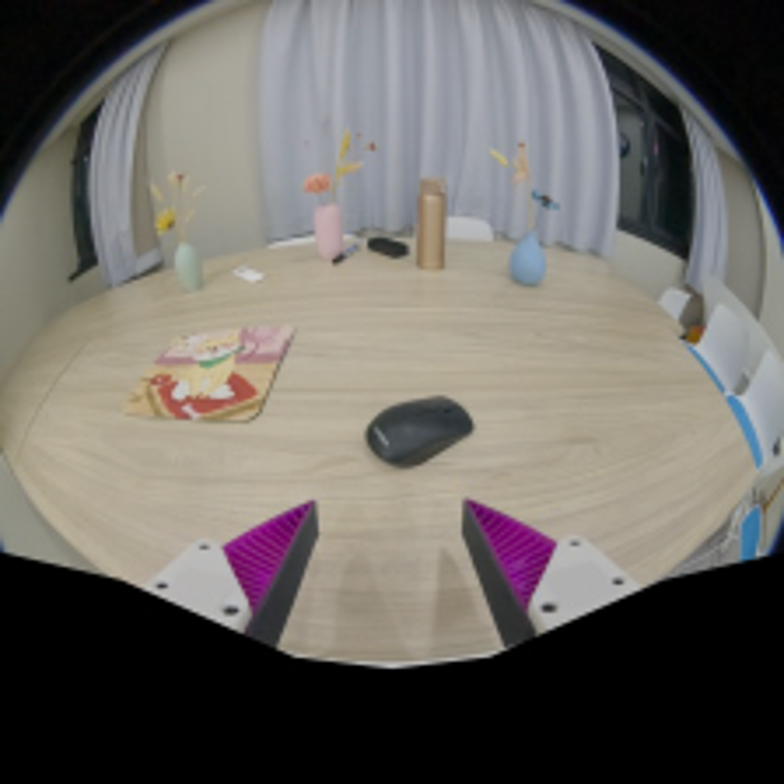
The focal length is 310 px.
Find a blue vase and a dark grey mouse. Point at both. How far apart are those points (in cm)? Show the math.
Blue vase: at (526, 264), depth: about 56.9 cm
Dark grey mouse: at (407, 435), depth: about 27.6 cm
Difference across the image: about 41.3 cm
Depth difference = 56.9 - 27.6 = 29.3 cm
Distance = sqrt(difference across the image^2 + depth difference^2) = sqrt(41.3^2 + 29.3^2) = 50.6 cm
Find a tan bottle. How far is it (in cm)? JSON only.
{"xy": [432, 229], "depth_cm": 59.7}
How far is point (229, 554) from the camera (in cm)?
9.4
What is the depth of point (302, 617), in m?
0.17
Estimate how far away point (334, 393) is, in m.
0.35
